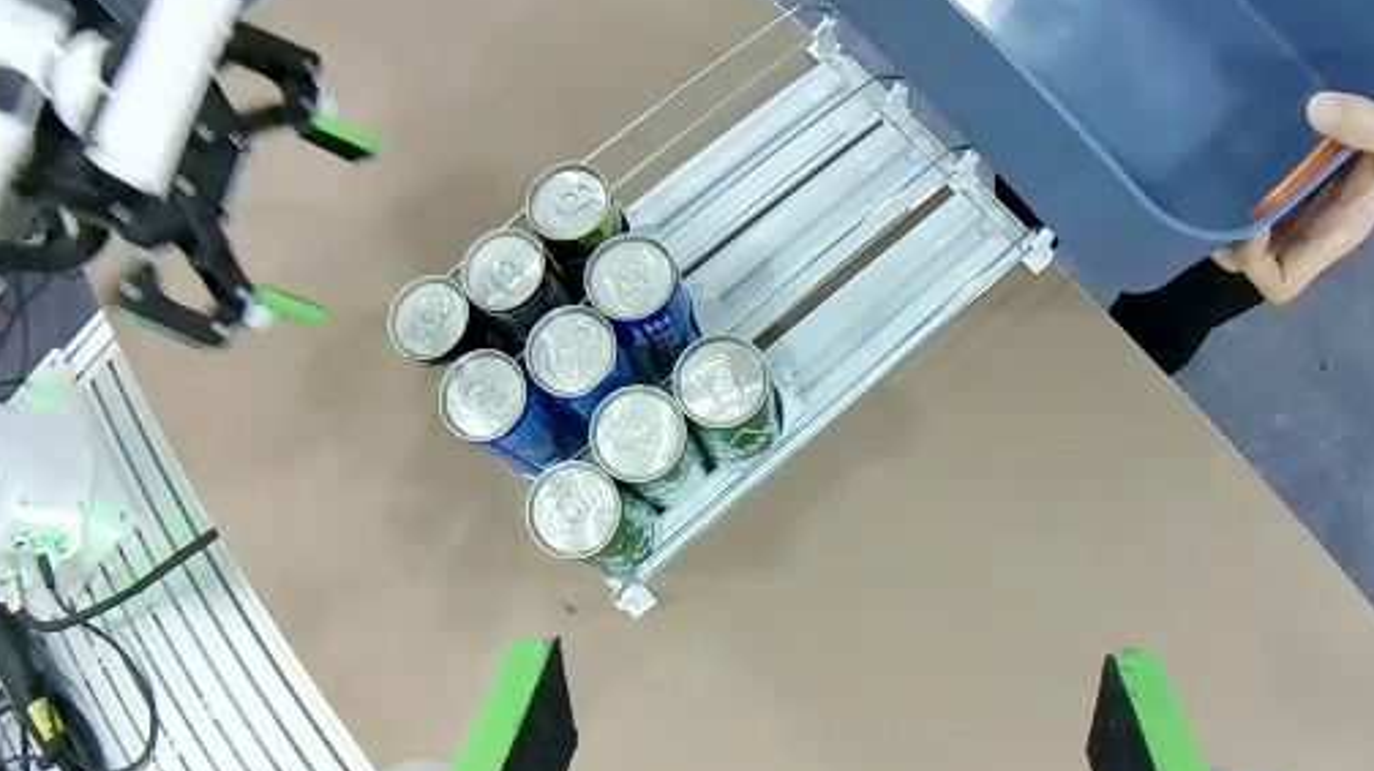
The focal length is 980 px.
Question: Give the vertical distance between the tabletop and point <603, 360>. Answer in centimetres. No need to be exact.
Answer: 14

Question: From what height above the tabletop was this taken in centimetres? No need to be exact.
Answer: 64

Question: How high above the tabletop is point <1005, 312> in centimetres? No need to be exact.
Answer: 0

